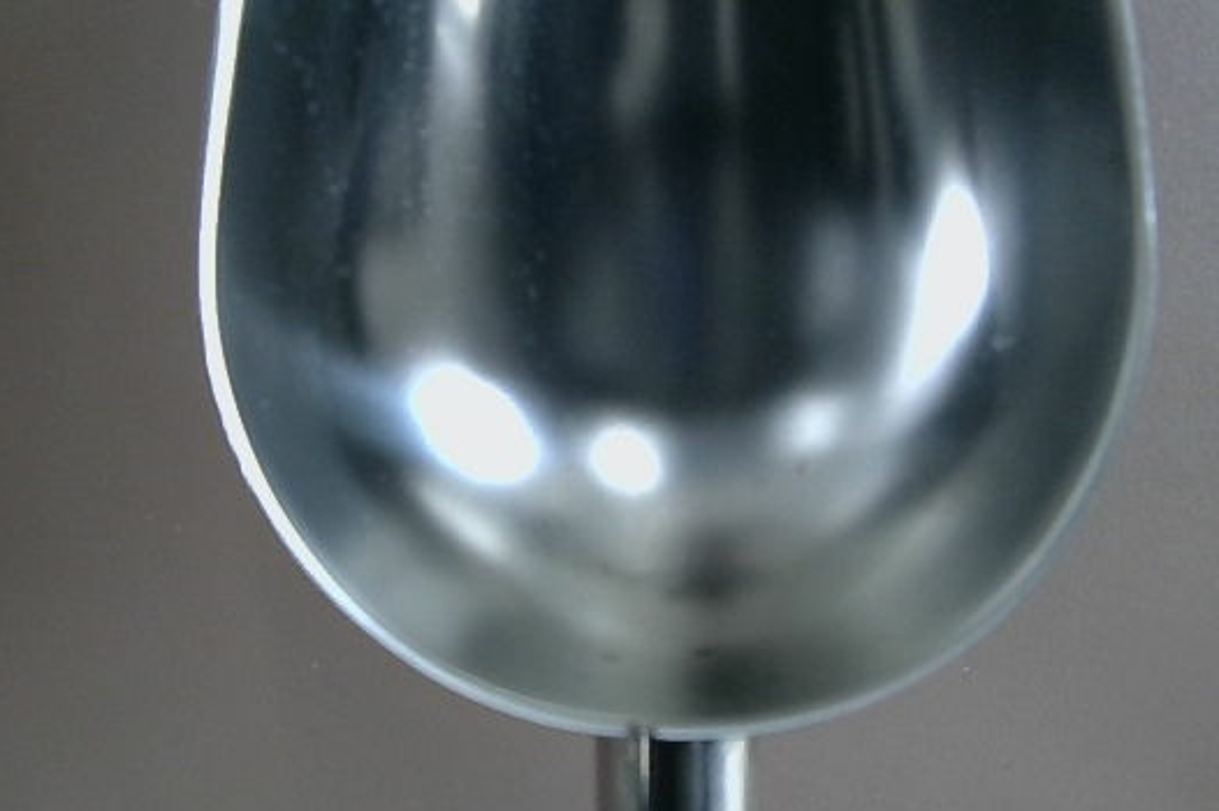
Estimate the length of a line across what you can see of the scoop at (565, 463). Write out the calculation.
True size ≈ 10.9 cm
Edges: (242, 463), (1097, 463)
Size in pixels = 1097 - 242 = 855 px
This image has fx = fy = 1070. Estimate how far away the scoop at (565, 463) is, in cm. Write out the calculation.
Distance = focal length × true size / size in pixels = 1070 × 10.9 / 855 = 13.6 cm
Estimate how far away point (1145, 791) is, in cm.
26.6
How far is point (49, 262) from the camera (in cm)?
21.4
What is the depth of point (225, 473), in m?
0.23
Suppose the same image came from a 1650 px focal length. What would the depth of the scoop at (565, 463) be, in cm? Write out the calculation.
Distance = focal length × true size / size in pixels = 1650 × 10.9 / 855 = 21.0 cm
